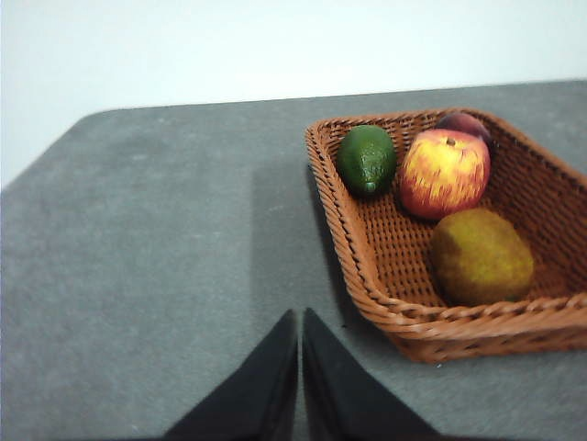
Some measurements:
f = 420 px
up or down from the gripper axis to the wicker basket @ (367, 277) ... down
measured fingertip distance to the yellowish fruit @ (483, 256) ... 0.168 metres
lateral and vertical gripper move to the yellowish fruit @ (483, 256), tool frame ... 0.109 metres right and 0.037 metres down
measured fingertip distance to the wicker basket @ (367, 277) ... 0.104 metres
